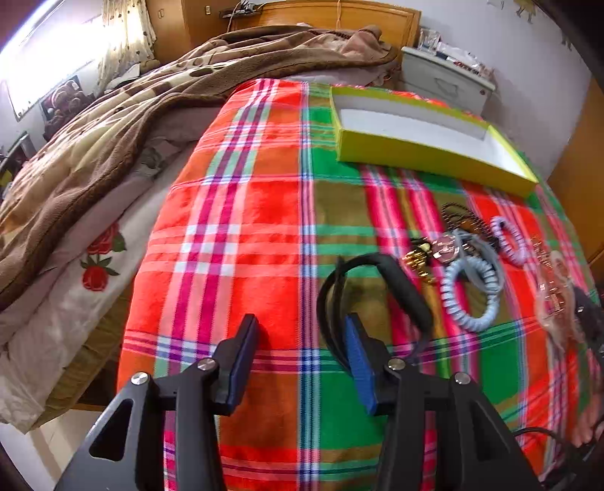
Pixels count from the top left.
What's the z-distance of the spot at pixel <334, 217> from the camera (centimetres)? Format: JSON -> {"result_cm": 16.5}
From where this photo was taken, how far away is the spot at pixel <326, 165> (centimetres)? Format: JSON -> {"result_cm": 19.7}
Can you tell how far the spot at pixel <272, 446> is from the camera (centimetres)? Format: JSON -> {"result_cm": 9.0}
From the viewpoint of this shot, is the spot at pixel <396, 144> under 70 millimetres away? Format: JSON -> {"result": false}
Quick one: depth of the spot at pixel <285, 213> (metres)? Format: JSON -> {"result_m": 0.166}
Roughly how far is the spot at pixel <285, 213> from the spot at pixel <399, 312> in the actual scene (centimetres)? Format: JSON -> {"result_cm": 10.3}
